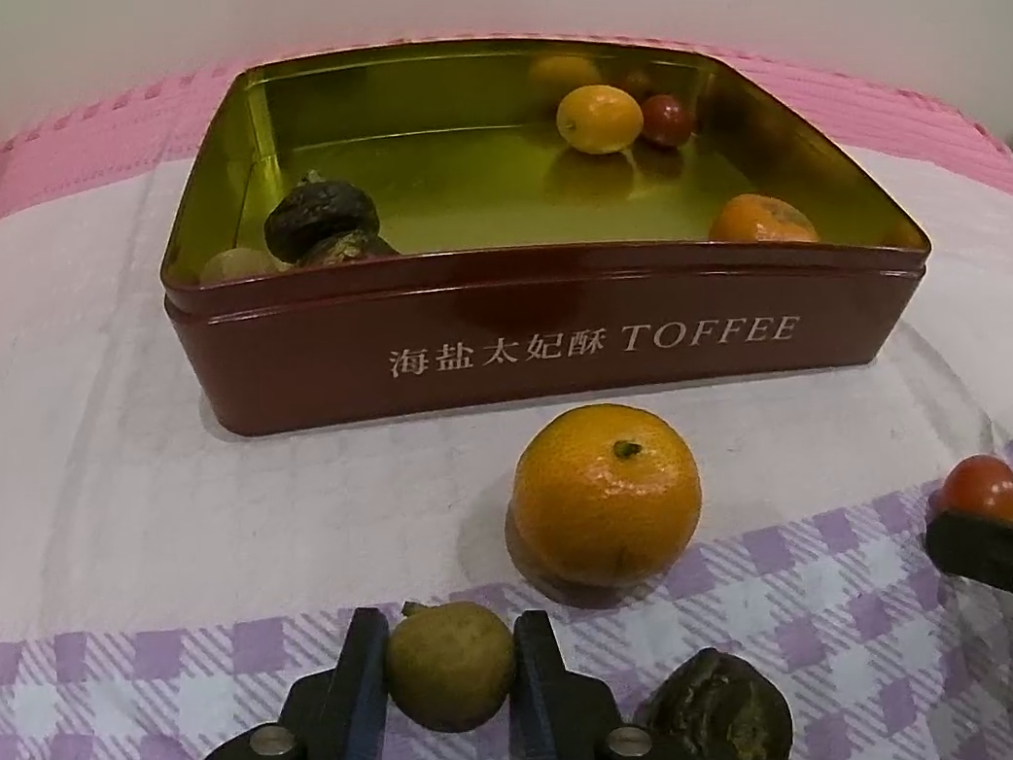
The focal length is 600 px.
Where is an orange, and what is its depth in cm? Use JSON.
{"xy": [609, 495], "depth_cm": 11.4}
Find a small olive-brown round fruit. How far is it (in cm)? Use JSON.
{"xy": [452, 653], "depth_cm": 10.7}
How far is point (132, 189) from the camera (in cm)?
24.8
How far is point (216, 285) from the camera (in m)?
0.120
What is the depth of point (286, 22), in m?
0.326
